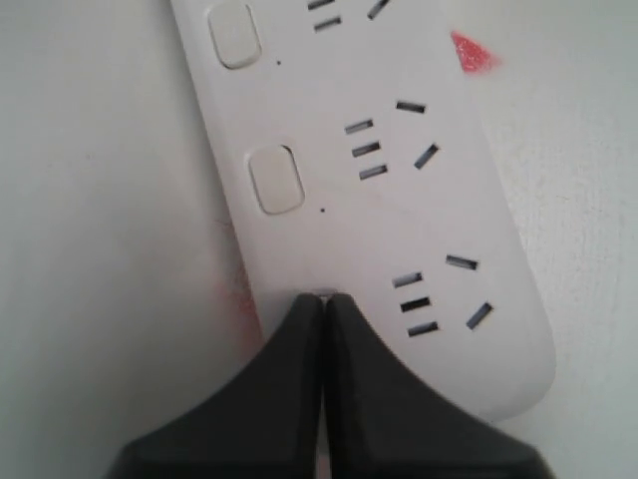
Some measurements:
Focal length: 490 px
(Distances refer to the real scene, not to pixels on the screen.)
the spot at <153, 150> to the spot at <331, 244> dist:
71 mm
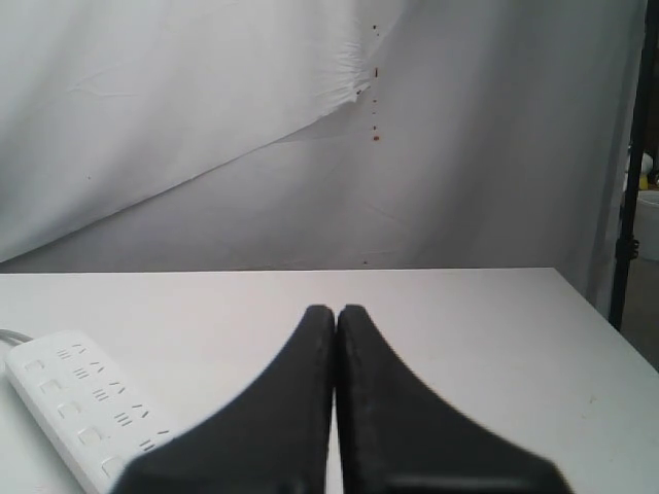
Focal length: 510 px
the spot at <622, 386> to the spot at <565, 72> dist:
633 mm
